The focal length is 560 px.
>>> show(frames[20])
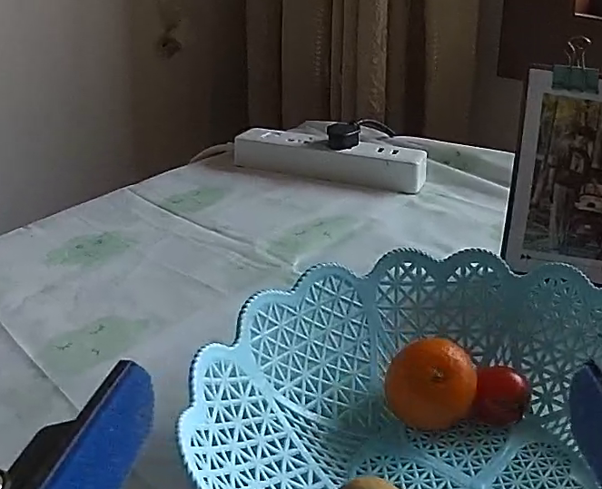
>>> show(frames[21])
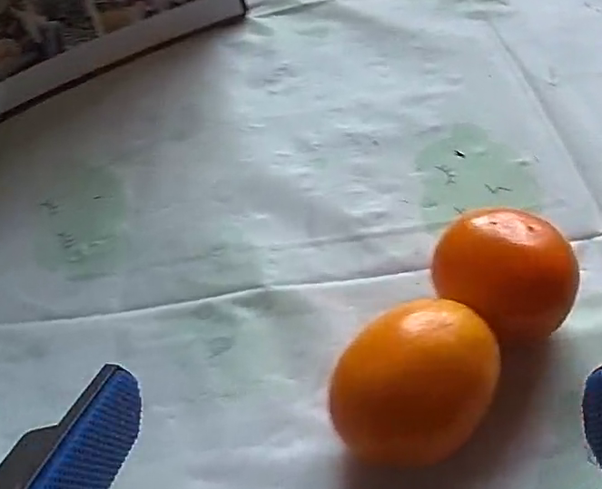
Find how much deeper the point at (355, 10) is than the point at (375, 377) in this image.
16.3 cm
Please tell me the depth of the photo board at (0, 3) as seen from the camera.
24.3 cm
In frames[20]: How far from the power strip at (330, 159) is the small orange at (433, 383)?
31.7 cm
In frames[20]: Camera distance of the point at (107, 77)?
74.2 cm
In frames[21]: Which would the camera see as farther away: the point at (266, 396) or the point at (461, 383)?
the point at (266, 396)
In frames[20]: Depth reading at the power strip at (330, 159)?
50.7 cm
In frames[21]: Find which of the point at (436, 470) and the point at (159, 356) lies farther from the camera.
the point at (159, 356)
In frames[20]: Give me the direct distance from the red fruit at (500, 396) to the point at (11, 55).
68.2 cm
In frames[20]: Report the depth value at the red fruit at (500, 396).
22.6 cm
